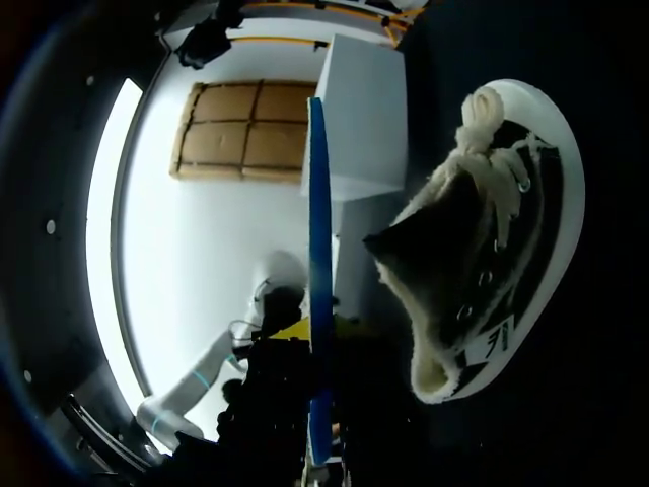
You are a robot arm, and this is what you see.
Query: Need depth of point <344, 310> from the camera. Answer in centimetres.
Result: 56.9
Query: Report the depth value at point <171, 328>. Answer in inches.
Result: 55.0
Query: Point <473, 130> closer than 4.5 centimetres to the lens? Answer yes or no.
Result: no
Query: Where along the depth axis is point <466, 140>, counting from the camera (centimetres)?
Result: 9.0
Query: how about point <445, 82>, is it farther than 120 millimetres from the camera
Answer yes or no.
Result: yes
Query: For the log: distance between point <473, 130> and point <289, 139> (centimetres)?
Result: 141.6
